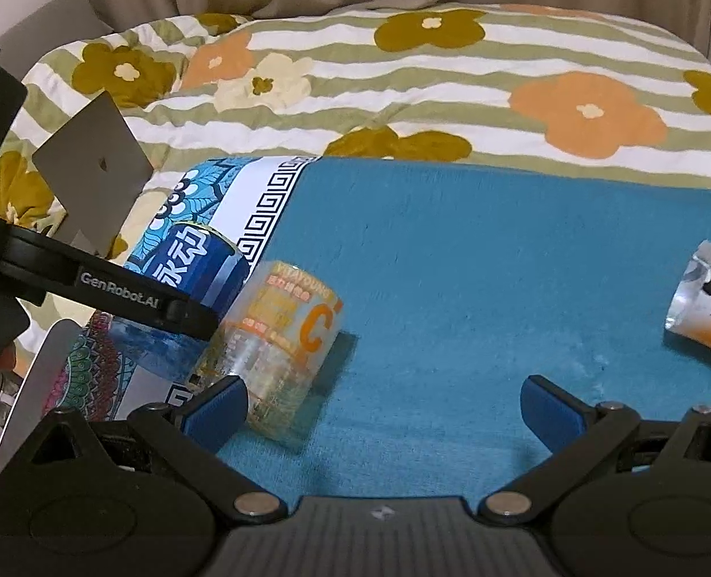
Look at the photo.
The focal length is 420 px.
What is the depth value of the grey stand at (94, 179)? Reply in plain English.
From the look of it, the grey stand at (94, 179) is 617 millimetres from the camera.
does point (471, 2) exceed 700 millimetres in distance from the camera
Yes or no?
yes
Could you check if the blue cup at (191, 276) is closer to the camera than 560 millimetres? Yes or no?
yes
